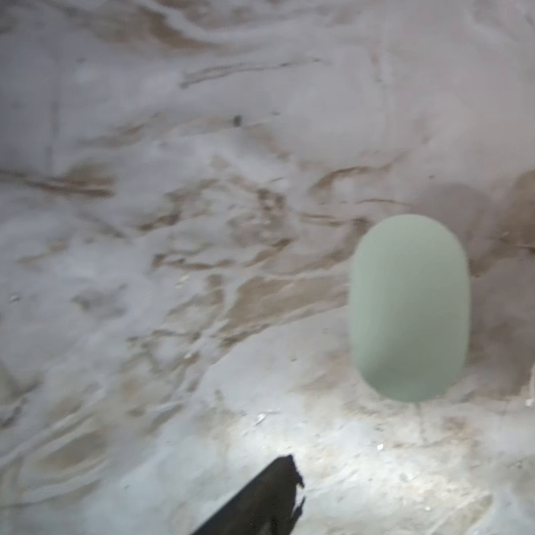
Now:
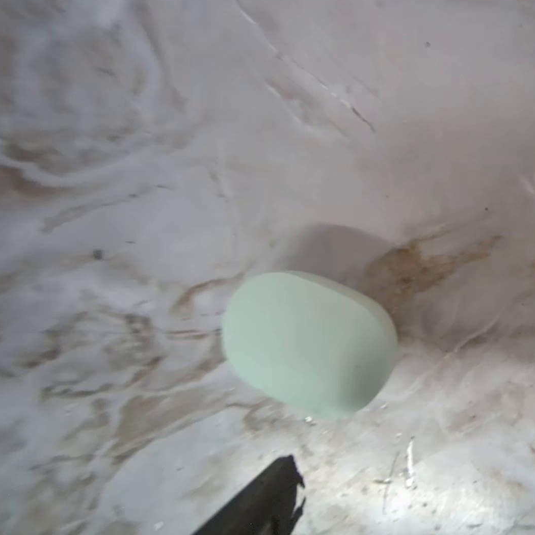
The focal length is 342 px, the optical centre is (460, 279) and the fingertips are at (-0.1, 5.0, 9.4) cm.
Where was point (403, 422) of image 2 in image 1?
[532, 341]
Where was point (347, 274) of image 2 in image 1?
[497, 183]
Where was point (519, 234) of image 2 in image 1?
out of view
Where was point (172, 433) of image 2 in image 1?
[290, 322]
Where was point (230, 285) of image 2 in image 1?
[375, 175]
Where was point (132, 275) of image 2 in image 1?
[271, 149]
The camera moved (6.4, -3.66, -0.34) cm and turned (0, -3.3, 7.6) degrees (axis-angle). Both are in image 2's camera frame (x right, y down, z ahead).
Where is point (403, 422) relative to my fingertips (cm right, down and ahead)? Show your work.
Match in image 1: (532, 341)
Lens distortion: small
With the camera's turn undone = (532, 341) rotated by (0, 3.3, -7.6) degrees = (561, 330)
Disparity in x = 561 − 403 = 158 px
Pixels from centre = 561 − 460 = 101 px
Depth = (focal length × move right − pixels from centre × move ahead) / disparity = (342 × 6.4 − 101 × (-0.34)) / 158 = (2188.8 − (-34.34)) / 158 = 2223.14 / 158 = 14.1 cm
Right of the camera ≈ -2.3 cm
Down from the camera ≈ 5.5 cm
From the fingertips = (right, down, depth) − fingertips = (-2.3, 5.5, 14.1) − (-0.1, 5.0, 9.4) = (-2.2, 0.5, 4.7) cm
Would closing now pinch that exact spot? no
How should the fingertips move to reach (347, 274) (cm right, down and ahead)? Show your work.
Match in image 1: (497, 183)
Lens distortion: small
With the camera's turn undone = (497, 183) rotated by (0, 3.3, -7.6) degrees = (504, 177)
Disparity in x = 504 − 347 = 157 px
Pixels from centre = 504 − 460 = 44 px
Depth = (focal length × move right − pixels from centre × move ahead) / disparity = (342 × 6.4 − 44 × (-0.34)) / 157 = (2188.8 − (-14.96)) / 157 = 2203.76 / 157 = 14.0 cm
Right of the camera = (x − centre x) × depth / focal length = (347 − 460) × 14.0 / 342 = -4.6 cm
Down from the camera = (y − centre y) × depth / focal length = (274 − 279) × 14.0 / 342 = -0.2 cm
From the fingertips = (right, down, depth) − fingertips = (-4.6, -0.2, 14.0) − (-0.1, 5.0, 9.4) = (-4.5, -5.2, 4.6) cm
Would closing now pinch that exact spot? no
